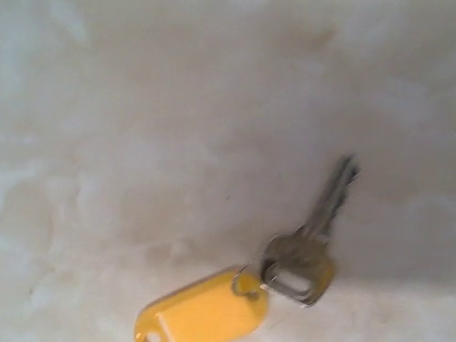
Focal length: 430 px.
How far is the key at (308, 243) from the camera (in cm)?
14.5
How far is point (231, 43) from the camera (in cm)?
14.5
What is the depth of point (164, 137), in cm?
14.7
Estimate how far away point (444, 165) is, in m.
0.14
